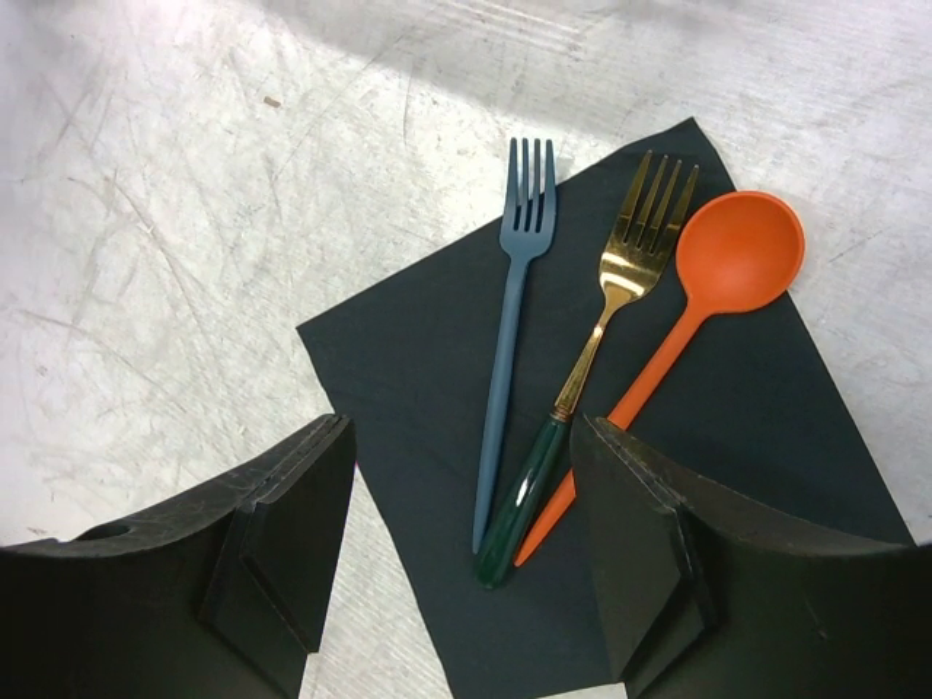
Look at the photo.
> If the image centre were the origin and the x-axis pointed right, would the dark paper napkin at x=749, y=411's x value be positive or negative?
positive
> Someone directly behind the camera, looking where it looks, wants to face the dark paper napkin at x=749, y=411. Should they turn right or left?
right
